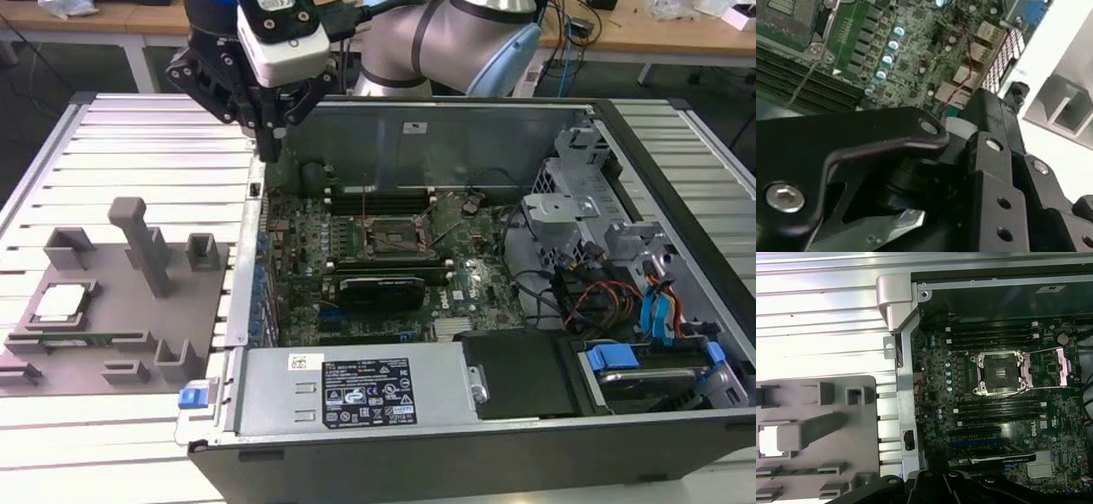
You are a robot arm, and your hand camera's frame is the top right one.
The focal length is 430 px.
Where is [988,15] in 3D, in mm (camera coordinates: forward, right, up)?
(327, 49, 85)

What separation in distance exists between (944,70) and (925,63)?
17 mm

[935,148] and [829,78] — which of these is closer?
[935,148]

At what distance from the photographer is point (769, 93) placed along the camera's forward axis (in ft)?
1.273

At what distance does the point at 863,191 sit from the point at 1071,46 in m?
0.294

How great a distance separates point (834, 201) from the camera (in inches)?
3.74

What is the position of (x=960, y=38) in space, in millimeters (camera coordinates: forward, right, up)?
(343, 29, 70)

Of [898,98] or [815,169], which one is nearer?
[815,169]

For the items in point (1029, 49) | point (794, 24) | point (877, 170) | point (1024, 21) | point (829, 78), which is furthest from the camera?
point (829, 78)

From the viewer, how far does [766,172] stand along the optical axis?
76 millimetres

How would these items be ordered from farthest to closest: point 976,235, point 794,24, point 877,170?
point 794,24, point 877,170, point 976,235

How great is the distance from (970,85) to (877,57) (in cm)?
8.4

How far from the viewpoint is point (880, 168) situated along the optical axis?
0.103 m

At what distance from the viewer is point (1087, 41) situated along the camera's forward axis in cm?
34.7

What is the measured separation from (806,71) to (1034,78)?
0.237 meters

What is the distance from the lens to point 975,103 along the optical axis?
0.511ft

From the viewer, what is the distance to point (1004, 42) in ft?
1.003

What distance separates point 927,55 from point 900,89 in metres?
0.040

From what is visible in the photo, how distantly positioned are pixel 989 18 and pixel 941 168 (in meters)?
0.240

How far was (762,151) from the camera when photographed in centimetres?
8.0

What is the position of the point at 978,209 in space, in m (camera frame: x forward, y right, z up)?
(0.085, 0.011, -0.017)

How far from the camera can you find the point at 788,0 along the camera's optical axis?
0.343m

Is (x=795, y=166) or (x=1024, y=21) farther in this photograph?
(x=1024, y=21)
